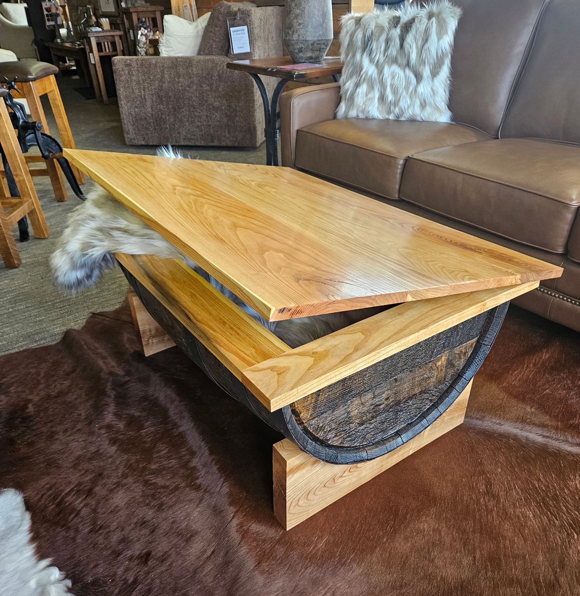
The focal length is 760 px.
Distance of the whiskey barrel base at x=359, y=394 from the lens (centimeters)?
The whiskey barrel base at x=359, y=394 sits about 147.0 cm away.
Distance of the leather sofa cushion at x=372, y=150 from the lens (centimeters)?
The leather sofa cushion at x=372, y=150 sits about 241.5 cm away.
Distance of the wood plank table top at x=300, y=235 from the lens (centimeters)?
The wood plank table top at x=300, y=235 sits about 157.5 cm away.
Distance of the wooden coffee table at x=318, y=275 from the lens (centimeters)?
The wooden coffee table at x=318, y=275 sits about 141.2 cm away.
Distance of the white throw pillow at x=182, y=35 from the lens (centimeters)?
The white throw pillow at x=182, y=35 sits about 413.2 cm away.
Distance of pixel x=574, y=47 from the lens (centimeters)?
Pixel x=574, y=47 sits about 238.2 cm away.
